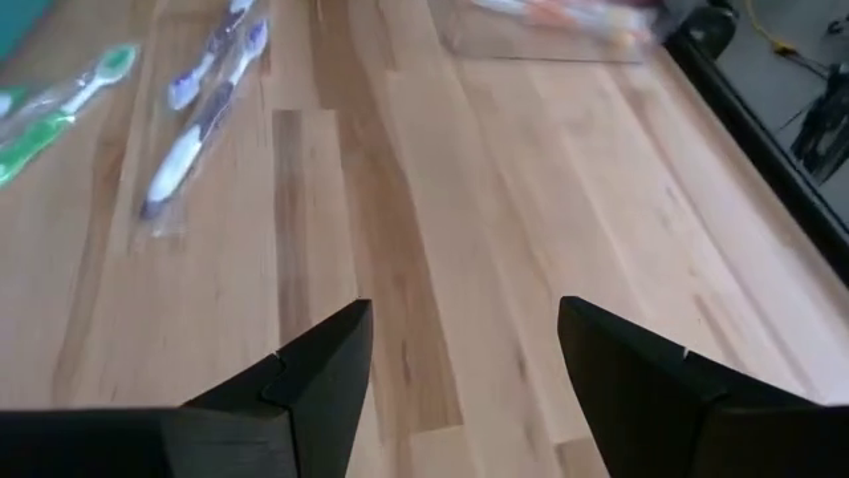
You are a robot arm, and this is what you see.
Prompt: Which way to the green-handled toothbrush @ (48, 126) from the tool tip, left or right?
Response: left

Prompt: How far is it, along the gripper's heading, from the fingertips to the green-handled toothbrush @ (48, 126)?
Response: 6.8 inches

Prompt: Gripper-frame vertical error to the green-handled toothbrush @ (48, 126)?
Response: up: 1.1 inches

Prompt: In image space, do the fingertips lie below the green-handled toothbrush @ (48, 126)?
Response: yes

